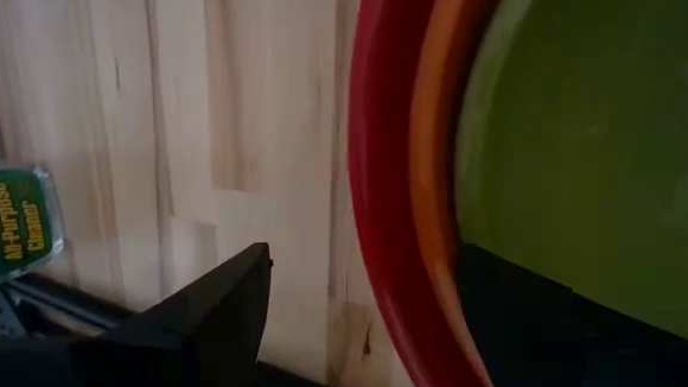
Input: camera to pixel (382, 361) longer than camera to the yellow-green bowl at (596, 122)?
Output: yep
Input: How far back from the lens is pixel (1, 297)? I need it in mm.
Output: 407 millimeters
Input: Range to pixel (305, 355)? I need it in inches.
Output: 10.7 inches
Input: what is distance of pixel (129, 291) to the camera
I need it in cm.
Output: 34.2 centimeters
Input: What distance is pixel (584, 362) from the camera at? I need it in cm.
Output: 6.1 centimeters
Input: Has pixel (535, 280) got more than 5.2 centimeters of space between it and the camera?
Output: yep
